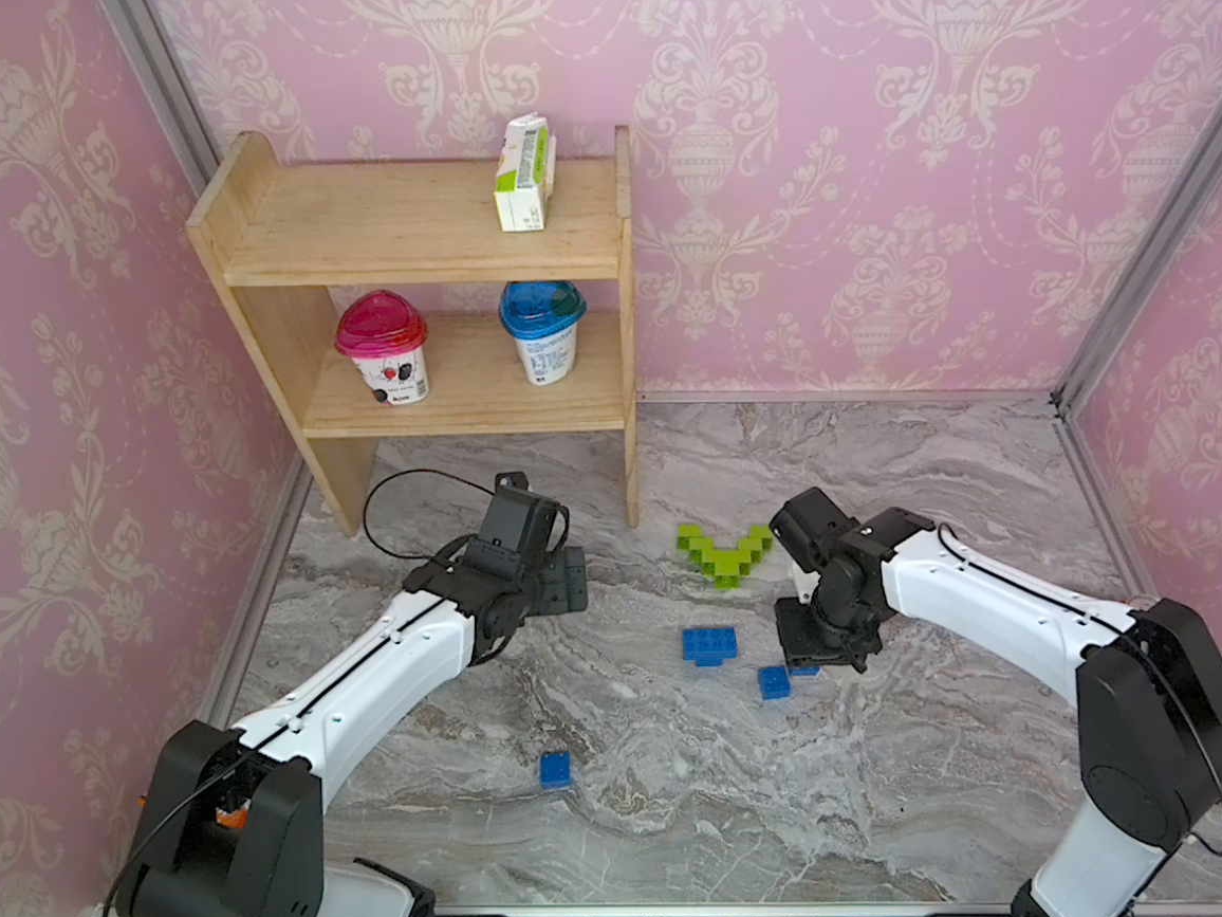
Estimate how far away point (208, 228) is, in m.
0.714
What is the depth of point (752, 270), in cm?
107.8
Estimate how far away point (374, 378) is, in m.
0.883
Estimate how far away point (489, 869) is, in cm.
80.9
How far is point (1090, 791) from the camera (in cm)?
51.0
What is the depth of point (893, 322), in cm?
114.9
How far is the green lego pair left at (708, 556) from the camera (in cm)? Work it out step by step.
Endpoints: (674, 536), (741, 576)
Actual span ≈ 10.0 cm
Apparent span = √((741 - 674)² + (576 - 536)²) = 78 px
Focal length ≈ 790 px
Distance = focal length · actual span / apparent span = 790 · 10.0 / 78 = 101.3 cm
